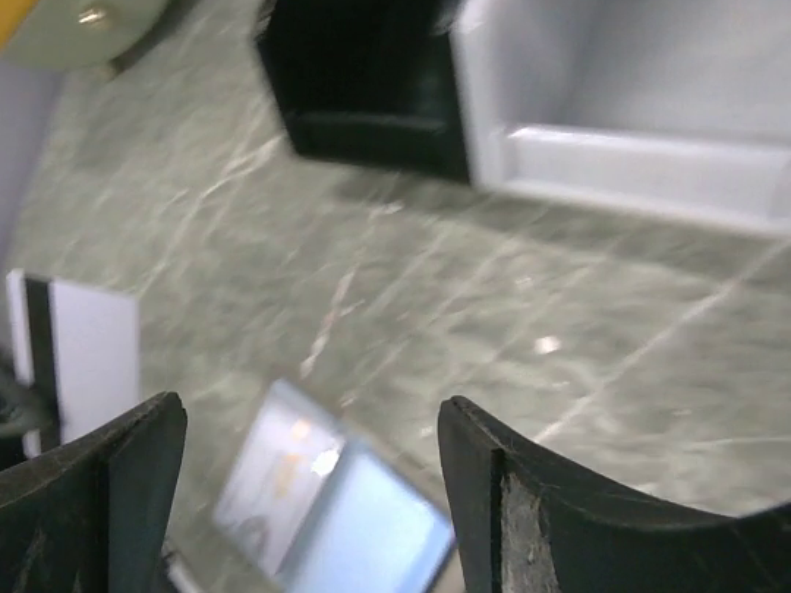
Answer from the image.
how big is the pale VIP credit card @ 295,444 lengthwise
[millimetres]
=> approx. 93 millimetres
